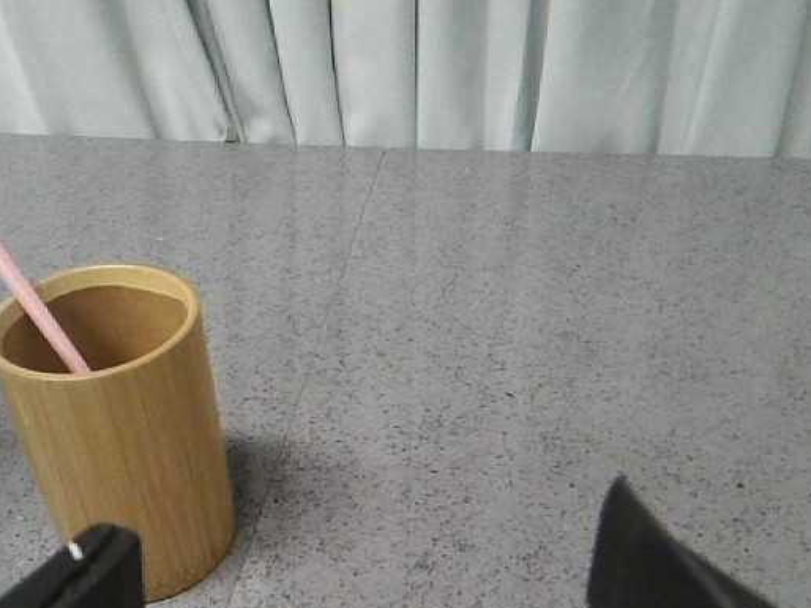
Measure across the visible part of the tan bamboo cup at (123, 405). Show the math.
True size ~ 15.0 cm
Opposite edges: (70, 271), (194, 583)
Size in the image = sqrt((194 - 70)**2 + (583 - 271)**2) = 336 px
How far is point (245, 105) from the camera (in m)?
0.756
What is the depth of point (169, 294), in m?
0.337
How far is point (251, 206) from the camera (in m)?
0.668
